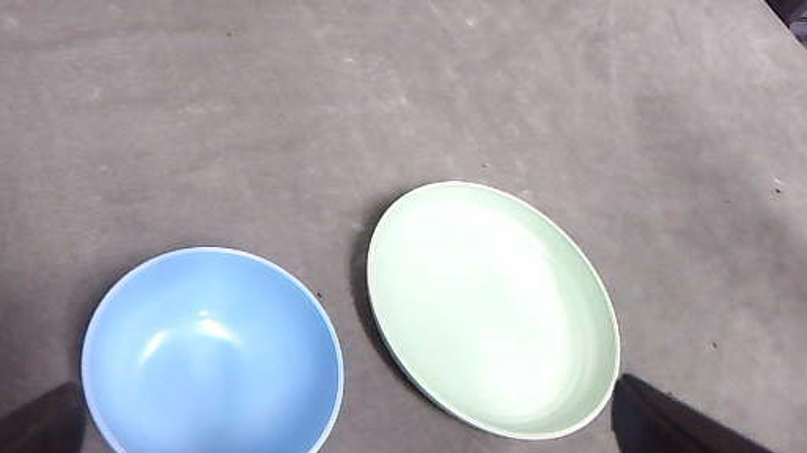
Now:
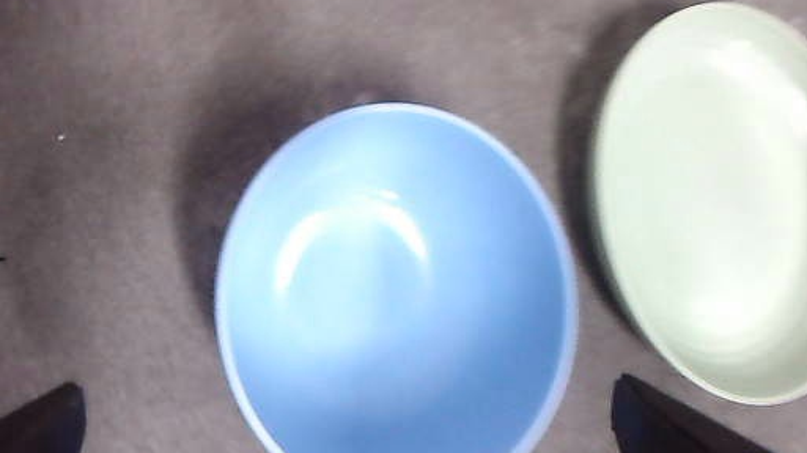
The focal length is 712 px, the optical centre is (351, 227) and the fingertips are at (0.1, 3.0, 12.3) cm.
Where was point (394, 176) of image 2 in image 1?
[211, 302]
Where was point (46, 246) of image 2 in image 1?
out of view
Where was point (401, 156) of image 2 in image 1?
[217, 287]
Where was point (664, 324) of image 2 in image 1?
[462, 400]
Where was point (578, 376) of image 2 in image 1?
[395, 441]
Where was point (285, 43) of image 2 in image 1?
[145, 241]
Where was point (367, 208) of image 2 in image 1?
[196, 326]
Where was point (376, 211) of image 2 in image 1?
[203, 328]
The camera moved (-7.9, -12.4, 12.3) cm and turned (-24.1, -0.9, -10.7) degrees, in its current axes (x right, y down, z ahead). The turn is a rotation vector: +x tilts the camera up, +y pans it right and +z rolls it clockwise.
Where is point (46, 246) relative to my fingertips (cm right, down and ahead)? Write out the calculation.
Same point in image 1: out of view, so can't triangulate
Depth by eye: about 24.9 cm
Right of the camera = (x - centre x) * depth / focal length = (46 - 351) * 24.9 / 712 = -10.7 cm
Down from the camera = (y - centre y) * depth / focal length = (246 - 227) * 24.9 / 712 = 0.7 cm
From the fingertips = (right, down, depth) - fingertips = (-10.7, 0.7, 24.9) - (0.1, 3.0, 12.3) = (-10.8, -2.3, 12.6) cm
Is that point where the fingertips would close? no
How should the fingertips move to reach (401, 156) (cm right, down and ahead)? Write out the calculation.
Same point in image 1: (217, 287)
Lens distortion: small
With the camera's turn undone = (217, 287) rotated by (24.1, 0.9, 10.7) degrees = (241, -47)
Shift in y = -47 - 156 = -203 px
Pixels from centre = -47 - 227 = -274 px
Depth = (focal length * move down - pixels from centre * move ahead) / shift = (712 * (-12.4) - (-274) * 12.3) / (-203) = (-8828.8 - (-3370.2)) / (-203) = -5458.6 / (-203) = 26.9 cm
Right of the camera = (x - centre x) * depth / focal length = (401 - 351) * 26.9 / 712 = 1.9 cm
Down from the camera = (y - centre y) * depth / focal length = (156 - 227) * 26.9 / 712 = -2.7 cm
From the fingertips = (right, down, depth) - fingertips = (1.9, -2.7, 26.9) - (0.1, 3.0, 12.3) = (1.8, -5.7, 14.6) cm
Is that point where the fingertips would close? no
